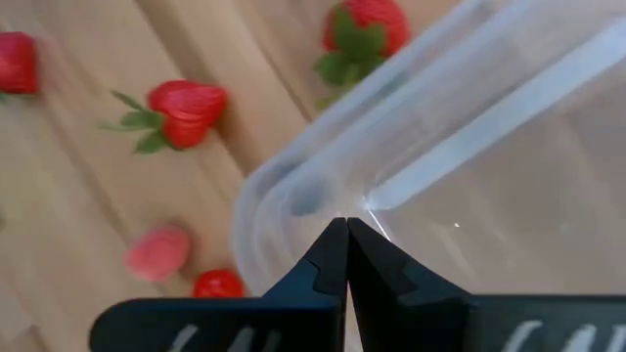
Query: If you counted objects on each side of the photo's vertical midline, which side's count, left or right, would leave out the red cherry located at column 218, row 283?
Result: right
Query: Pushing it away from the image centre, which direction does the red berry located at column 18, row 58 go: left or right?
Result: left
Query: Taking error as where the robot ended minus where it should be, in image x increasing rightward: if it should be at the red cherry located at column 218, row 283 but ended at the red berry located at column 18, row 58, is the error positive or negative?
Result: negative
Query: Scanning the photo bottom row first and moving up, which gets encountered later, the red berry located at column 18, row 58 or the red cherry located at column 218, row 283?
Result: the red berry
